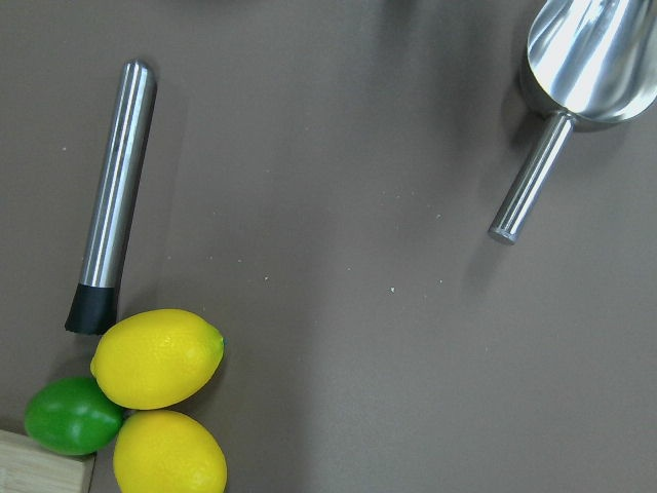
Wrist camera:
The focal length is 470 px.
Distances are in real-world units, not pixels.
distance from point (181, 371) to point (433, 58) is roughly 11.5 inches
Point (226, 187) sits 14.5 inches from the camera.
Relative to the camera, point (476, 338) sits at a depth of 14.1 inches.
